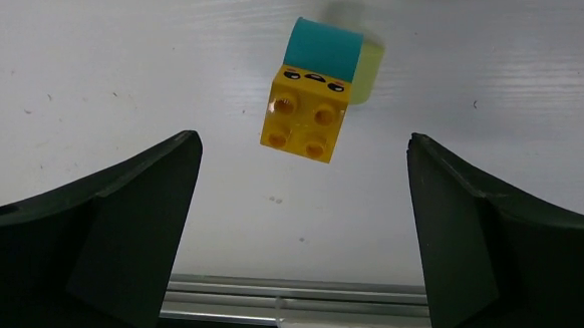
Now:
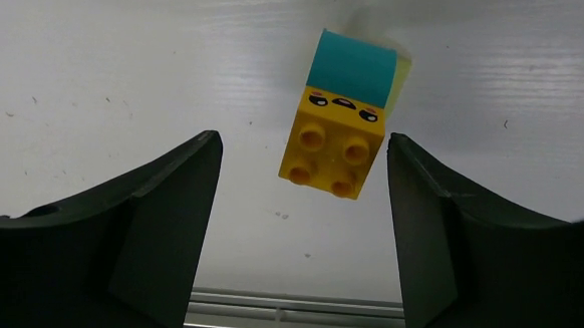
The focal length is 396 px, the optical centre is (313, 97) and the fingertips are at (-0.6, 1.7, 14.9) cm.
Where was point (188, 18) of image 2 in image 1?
[183, 17]
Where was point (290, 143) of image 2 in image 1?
[268, 112]
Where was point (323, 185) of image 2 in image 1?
[298, 149]
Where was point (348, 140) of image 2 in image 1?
[317, 107]
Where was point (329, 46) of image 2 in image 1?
[303, 31]
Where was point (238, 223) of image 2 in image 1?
[235, 209]
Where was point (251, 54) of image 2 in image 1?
[241, 47]
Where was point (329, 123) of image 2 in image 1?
[300, 92]
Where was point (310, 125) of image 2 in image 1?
[284, 95]
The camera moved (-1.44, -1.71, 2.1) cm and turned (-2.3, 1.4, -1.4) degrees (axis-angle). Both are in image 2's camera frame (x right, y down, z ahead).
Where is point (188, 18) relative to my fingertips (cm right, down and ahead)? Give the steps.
Match in image 1: (183, 17)
Lens distortion: small
Without the rotation = (183, 17) rotated by (2.3, -1.4, 1.4) degrees = (173, -4)
Shift in y = -4 - 18 = -22 px
Pixels from centre = -4 - 97 = -101 px
Depth = (focal length * move down - pixels from centre * move ahead) / shift = (396 * (-1.71) - (-101) * 2.1) / (-22) = (-677.16 - (-212.1)) / (-22) = -465.06 / (-22) = 21.1 cm
Right of the camera = (x - centre x) * depth / focal length = (188 - 313) * 21.1 / 396 = -6.7 cm
Down from the camera = (y - centre y) * depth / focal length = (18 - 97) * 21.1 / 396 = -4.2 cm
From the fingertips = (right, down, depth) - fingertips = (-6.7, -4.2, 21.1) - (-0.6, 1.7, 14.9) = (-6.1, -5.9, 6.2) cm
Would closing now pinch that exact spot? no
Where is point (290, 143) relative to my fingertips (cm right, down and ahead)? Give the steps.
Match in image 1: (268, 112)
Lens distortion: small
Without the rotation = (268, 112) rotated by (2.3, -1.4, 1.4) degrees = (258, 95)
Shift in y = 95 - 143 = -48 px
Pixels from centre = 95 - 97 = -2 px
Depth = (focal length * move down - pixels from centre * move ahead) / shift = (396 * (-1.71) - (-2) * 2.1) / (-48) = (-677.16 - (-4.2)) / (-48) = -672.96 / (-48) = 14.0 cm
Right of the camera = (x - centre x) * depth / focal length = (290 - 313) * 14.0 / 396 = -0.8 cm
Down from the camera = (y - centre y) * depth / focal length = (143 - 97) * 14.0 / 396 = 1.6 cm
From the fingertips = (right, down, depth) - fingertips = (-0.8, 1.6, 14.0) - (-0.6, 1.7, 14.9) = (-0.2, -0.1, -0.9) cm
Would closing now pinch that exact spot? yes
